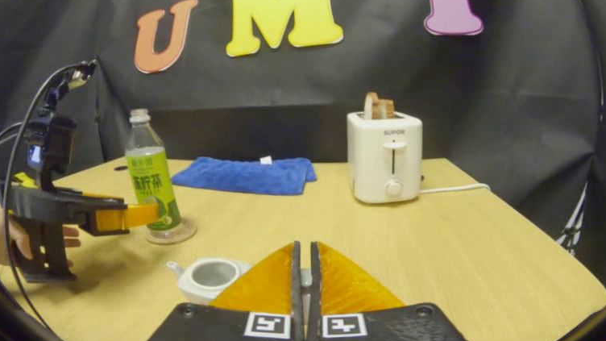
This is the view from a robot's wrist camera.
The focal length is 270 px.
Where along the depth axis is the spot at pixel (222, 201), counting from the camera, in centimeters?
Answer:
49 cm or so.
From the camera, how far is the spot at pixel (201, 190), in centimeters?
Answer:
That's 54 cm.
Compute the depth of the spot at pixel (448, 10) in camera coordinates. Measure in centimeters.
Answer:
The spot at pixel (448, 10) sits about 41 cm away.
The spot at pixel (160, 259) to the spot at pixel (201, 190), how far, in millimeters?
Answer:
It's about 273 mm.
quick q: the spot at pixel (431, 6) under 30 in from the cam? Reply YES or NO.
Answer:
YES
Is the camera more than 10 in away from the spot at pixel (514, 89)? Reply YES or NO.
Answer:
YES
